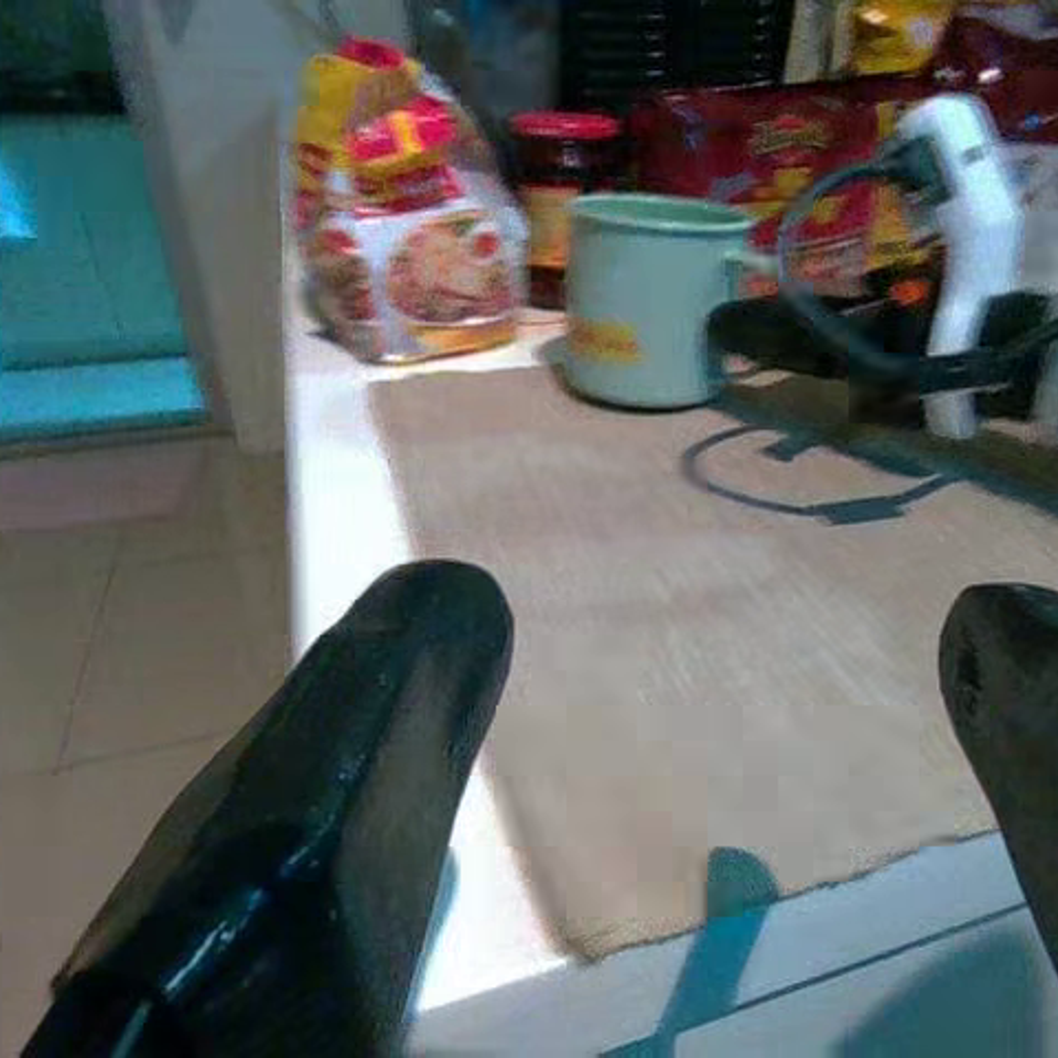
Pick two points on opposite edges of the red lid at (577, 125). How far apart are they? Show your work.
Real size ≈ 6.1 cm
Opposite edges: (510, 122), (618, 128)
Size in the image = √((618 - 510)² + (128 - 122)²) = 108 px
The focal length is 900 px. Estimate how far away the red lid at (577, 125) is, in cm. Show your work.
Distance from the camera = focal length · real size / size in the image = 900 · 6.1 / 108 = 50.8 cm
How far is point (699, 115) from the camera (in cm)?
47.9
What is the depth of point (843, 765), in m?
0.217
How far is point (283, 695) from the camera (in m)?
0.072
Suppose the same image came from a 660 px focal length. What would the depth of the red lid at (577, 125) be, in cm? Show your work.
Distance from the camera = focal length · real size / size in the image = 660 · 6.1 / 108 = 37.3 cm
